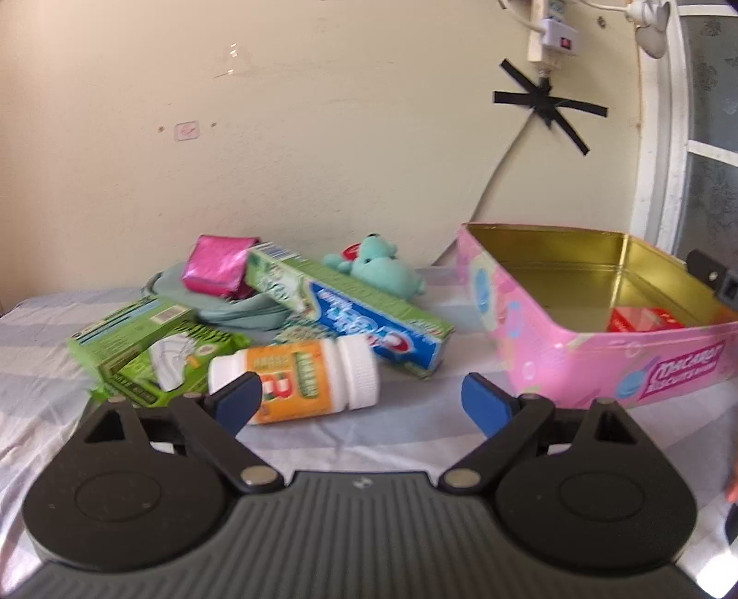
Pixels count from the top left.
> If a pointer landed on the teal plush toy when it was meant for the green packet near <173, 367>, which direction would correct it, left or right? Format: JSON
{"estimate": "left"}
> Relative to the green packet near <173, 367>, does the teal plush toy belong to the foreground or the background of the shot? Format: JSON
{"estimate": "the background"}
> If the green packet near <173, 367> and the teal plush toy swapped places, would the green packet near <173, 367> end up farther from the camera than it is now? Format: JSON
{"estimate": "yes"}
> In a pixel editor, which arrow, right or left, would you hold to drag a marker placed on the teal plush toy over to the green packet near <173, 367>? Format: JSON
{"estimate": "left"}
